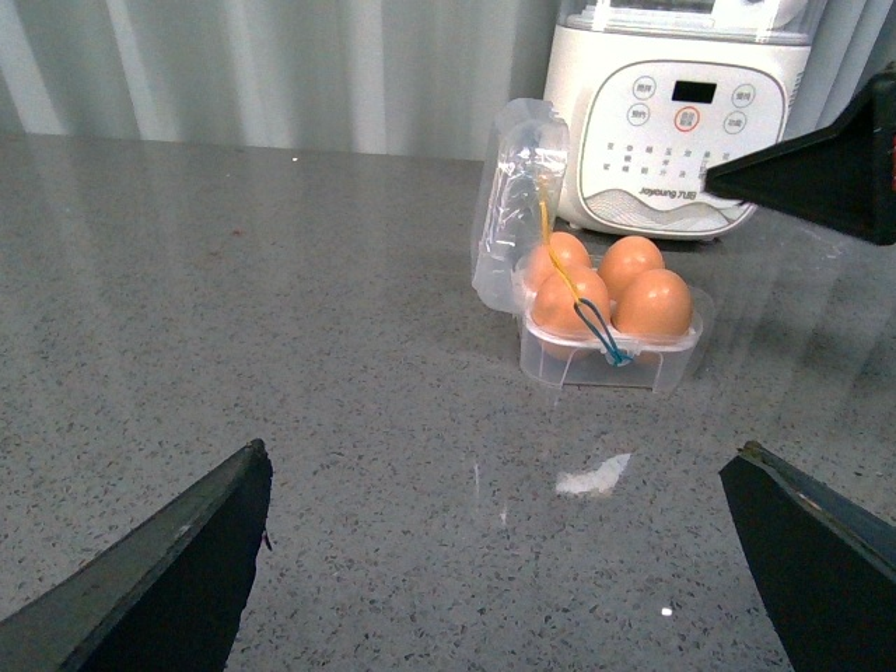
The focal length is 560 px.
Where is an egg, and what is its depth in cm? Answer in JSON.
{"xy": [654, 308], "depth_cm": 30.0}
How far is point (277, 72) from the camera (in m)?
0.696
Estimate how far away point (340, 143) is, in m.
0.741
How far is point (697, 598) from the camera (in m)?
0.211
